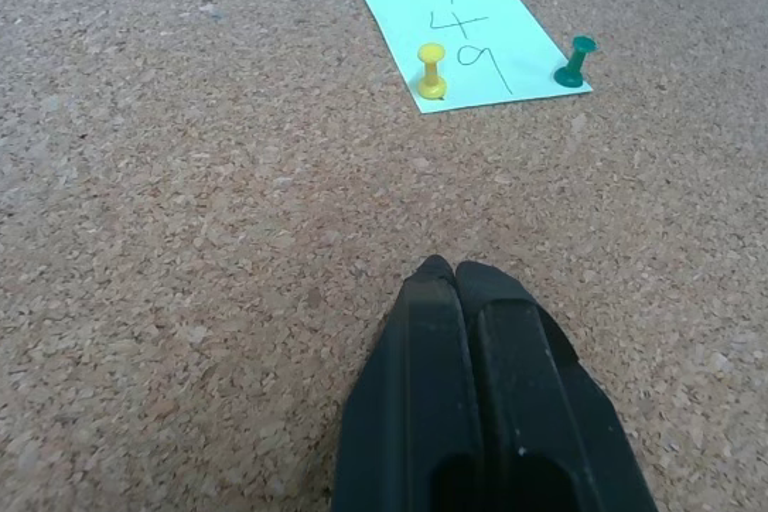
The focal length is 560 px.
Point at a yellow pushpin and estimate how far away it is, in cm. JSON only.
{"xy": [433, 85], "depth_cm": 14.6}
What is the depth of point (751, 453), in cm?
9.4
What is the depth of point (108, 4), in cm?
15.7
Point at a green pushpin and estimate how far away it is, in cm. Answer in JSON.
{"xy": [569, 75], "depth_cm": 15.6}
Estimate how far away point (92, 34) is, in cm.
14.8
